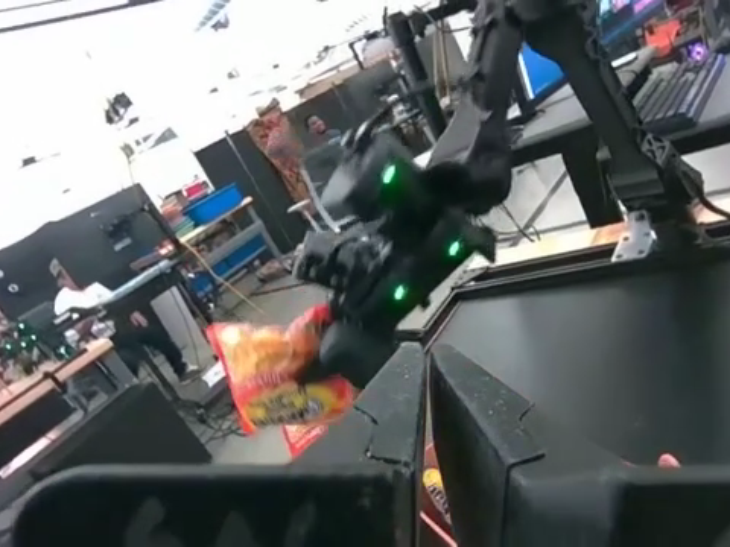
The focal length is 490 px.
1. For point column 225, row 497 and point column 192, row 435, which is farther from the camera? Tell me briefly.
Point column 192, row 435 lies farther out.
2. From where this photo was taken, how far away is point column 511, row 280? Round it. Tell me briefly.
Estimated at 32 in.
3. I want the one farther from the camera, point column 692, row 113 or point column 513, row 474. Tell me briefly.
Point column 692, row 113 is further away.
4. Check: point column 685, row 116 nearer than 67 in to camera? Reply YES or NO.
YES
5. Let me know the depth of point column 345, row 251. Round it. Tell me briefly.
Point column 345, row 251 sits about 16 in away.
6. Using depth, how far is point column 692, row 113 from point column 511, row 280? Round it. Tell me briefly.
Approximately 18 in.
